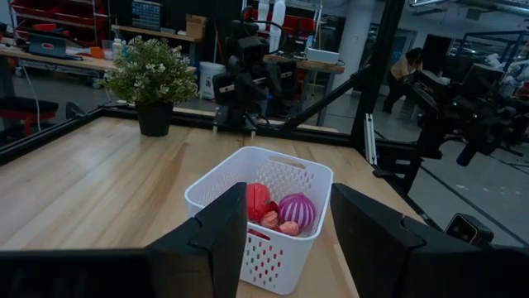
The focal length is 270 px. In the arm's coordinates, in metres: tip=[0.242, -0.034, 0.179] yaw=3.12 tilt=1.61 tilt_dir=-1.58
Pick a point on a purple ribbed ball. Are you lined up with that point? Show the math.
Purple ribbed ball: pixel (295, 209)
Spot straight below the gripper: below the image
Gap right in the image ≈ 0.057 m
Gap up in the image ≈ 0.244 m
Image right, in the arm's axes = (cos(yaw), sin(yaw)) = (cos(3.12), sin(3.12)) = (-1.000, 0.022)
Image up, in the arm's axes = (-sin(yaw), cos(yaw)) = (-0.022, -1.000)
Move = gap right × image right + gap up × image up = 0.057 × (-1.000, 0.022) + 0.244 × (-0.022, -1.000) = (-0.062, -0.243) m
New position = tip + move = (0.242, -0.034) + (-0.062, -0.243) = (0.180, -0.277) m
Distance to move = √((-0.062)² + (-0.243)²) = 0.251 m
Lined up (within 0.02 m)? 0.251 ≥ 0.02, so no
